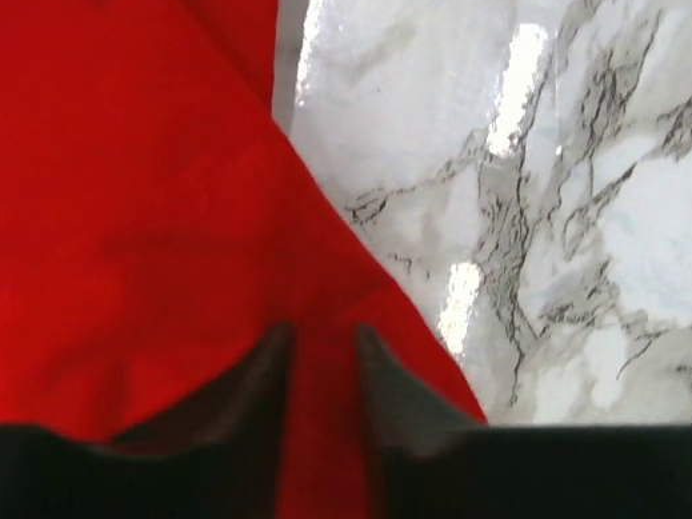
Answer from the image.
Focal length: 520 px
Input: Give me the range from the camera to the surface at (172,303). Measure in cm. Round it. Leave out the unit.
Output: 14
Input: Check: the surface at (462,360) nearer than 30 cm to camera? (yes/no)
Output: Yes.
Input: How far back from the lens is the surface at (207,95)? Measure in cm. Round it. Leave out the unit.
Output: 14
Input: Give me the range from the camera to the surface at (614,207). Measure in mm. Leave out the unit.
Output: 162
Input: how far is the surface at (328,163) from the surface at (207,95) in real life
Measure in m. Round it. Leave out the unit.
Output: 0.04
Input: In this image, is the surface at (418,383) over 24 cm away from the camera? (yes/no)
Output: No.
